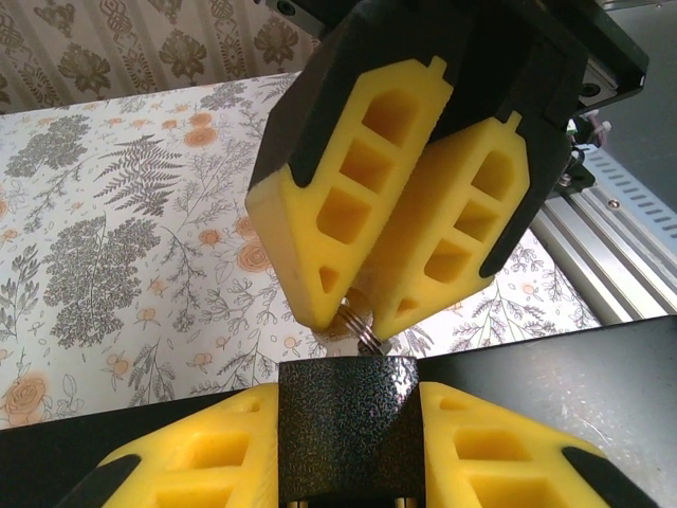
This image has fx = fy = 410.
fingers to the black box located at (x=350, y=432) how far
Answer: 12 millimeters
